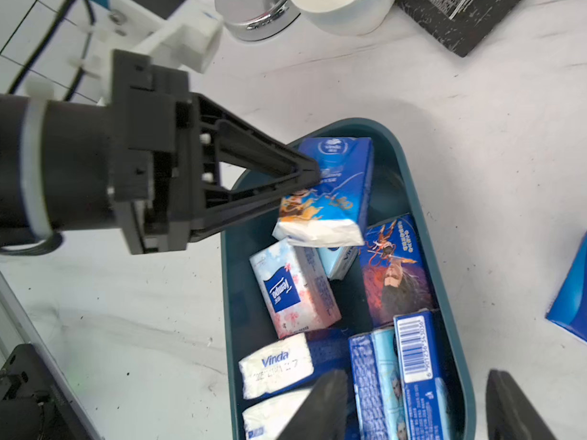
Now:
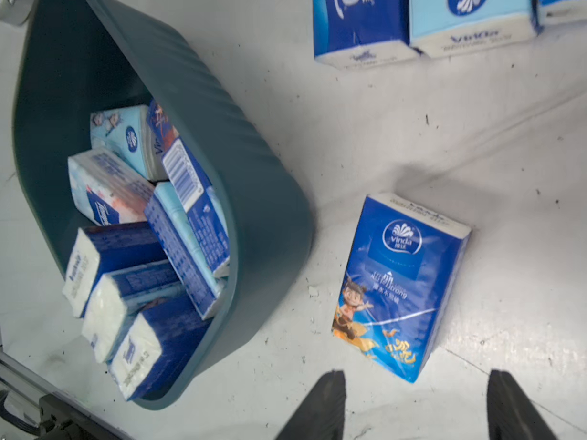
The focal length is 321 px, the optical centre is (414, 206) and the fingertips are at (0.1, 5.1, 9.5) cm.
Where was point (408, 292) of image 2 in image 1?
out of view
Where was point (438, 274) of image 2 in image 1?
out of view
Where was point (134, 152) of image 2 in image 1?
[332, 251]
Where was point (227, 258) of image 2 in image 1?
out of view
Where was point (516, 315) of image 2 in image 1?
out of view
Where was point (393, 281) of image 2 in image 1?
out of view
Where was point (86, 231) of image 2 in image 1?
[305, 336]
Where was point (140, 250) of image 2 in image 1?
[330, 365]
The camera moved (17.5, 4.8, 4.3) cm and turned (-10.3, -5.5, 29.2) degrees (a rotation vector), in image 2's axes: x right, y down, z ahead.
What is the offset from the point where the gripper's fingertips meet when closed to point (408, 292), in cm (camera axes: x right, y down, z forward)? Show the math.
Same point in image 1: out of view, so can't triangulate
Depth by eye ~ 14.3 cm
Right of the camera ~ -0.3 cm
Down from the camera ~ 3.6 cm
Offset = (right, down, depth) - fingertips = (-0.3, 3.6, 14.3) - (0.1, 5.1, 9.5) = (-0.4, -1.5, 4.8) cm
Is that point where the fingertips would close? no
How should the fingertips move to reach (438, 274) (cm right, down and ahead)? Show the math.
Same point in image 1: out of view, so can't triangulate
Depth by eye ~ 13.8 cm
Right of the camera ~ 1.0 cm
Down from the camera ~ 2.7 cm
Offset = (right, down, depth) - fingertips = (1.0, 2.7, 13.8) - (0.1, 5.1, 9.5) = (0.9, -2.4, 4.3) cm
Is that point where the fingertips would close? no
